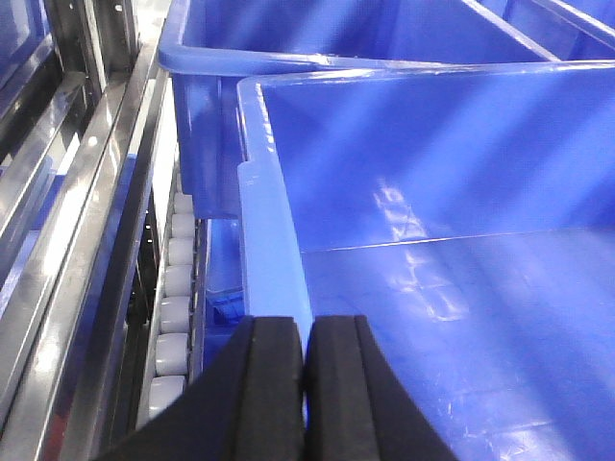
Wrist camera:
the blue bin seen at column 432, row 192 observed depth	421 mm
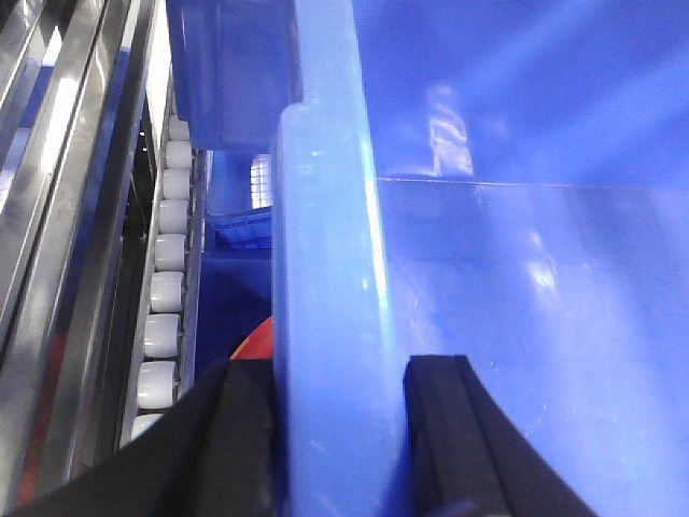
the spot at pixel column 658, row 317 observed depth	316 mm
